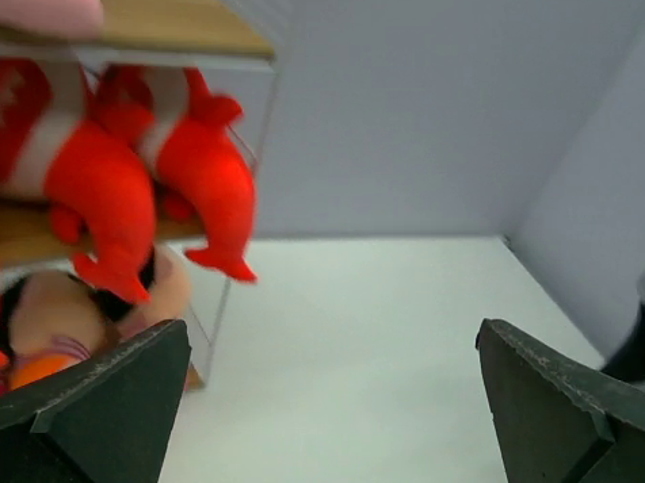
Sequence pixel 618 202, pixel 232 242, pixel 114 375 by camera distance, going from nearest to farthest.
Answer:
pixel 114 375 < pixel 232 242 < pixel 618 202

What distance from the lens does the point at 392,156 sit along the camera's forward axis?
0.88m

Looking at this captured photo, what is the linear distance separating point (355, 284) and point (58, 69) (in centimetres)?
55.8

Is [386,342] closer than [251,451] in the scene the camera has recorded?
No

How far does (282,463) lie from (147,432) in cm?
50.8

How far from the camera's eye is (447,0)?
2.356 feet

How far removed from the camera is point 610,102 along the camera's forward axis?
0.95 m

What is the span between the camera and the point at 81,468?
92mm

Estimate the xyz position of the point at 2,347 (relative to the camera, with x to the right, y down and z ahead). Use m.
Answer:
(-0.305, 0.101, 0.514)

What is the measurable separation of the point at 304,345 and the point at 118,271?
36.6 centimetres

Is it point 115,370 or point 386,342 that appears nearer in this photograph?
point 115,370

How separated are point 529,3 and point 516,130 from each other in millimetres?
228

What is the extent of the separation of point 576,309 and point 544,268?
11.5cm

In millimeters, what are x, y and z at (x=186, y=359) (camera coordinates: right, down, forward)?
(-38, 33, 149)

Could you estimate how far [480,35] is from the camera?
2.535 feet

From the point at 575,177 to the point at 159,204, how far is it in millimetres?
853

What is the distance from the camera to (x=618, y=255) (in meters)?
0.94

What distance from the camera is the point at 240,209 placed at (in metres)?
0.43

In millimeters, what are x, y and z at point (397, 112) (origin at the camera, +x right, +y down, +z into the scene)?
(116, -197, 819)

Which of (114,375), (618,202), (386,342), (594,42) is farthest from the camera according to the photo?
(618,202)

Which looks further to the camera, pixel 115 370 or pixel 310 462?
pixel 310 462

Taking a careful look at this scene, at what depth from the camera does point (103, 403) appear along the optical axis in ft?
0.33

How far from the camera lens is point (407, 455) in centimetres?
63.5
